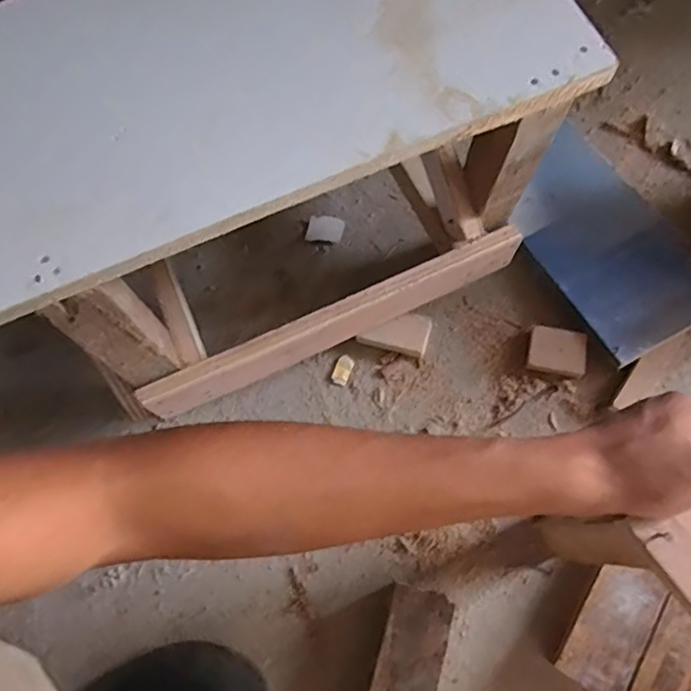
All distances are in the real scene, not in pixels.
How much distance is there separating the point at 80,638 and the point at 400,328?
0.403m

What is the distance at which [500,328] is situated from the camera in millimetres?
592

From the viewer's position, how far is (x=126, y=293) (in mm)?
408

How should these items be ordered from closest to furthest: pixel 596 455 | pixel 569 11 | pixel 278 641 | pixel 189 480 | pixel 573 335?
pixel 189 480 < pixel 596 455 < pixel 569 11 < pixel 278 641 < pixel 573 335

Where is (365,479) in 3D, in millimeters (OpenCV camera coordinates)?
(10, 69, 296)

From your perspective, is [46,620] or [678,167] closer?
[46,620]

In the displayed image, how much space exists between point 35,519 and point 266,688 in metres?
0.343

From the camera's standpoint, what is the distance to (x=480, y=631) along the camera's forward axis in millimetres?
495

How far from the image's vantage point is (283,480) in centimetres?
28.6

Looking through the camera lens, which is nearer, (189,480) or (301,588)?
(189,480)

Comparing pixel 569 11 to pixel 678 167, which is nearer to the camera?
pixel 569 11

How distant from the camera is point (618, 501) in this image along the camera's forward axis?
0.304 meters

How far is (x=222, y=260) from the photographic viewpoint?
0.631 metres

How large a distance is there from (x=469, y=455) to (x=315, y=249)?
38.1 centimetres

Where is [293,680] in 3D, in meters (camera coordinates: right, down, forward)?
(-0.044, 0.287, 0.491)

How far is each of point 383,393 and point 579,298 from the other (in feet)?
0.704

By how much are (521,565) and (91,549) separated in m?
0.387

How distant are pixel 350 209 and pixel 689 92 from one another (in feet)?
1.427

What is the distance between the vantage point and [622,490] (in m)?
0.303

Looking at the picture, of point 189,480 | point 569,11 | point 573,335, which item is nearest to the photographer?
point 189,480

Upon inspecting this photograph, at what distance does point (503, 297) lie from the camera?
1.963 feet

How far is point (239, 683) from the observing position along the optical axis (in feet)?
1.563

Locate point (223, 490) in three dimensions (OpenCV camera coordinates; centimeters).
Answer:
(-5.9, 7.0, 27.7)
